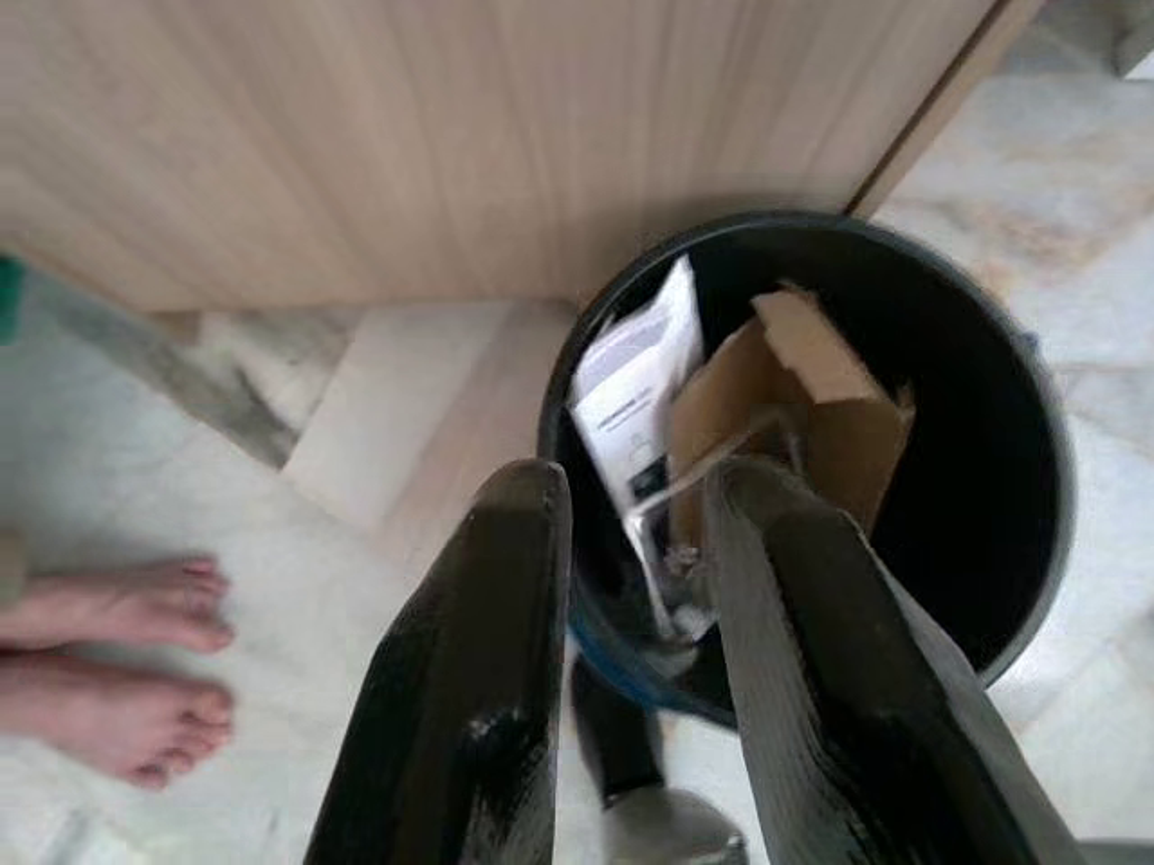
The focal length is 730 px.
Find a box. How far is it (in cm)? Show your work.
Pixel: (787, 359)
Opposite edges: (700, 370), (905, 439)
Apparent size = √((905 - 700)² + (439 - 370)²) = 216 px
Physical size ≈ 12.5 cm
Depth = focal length × physical size / apparent size = 730 × 12.5 / 216 = 42.2 cm
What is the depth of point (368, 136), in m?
0.418
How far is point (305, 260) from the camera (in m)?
0.572
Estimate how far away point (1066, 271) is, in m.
0.709
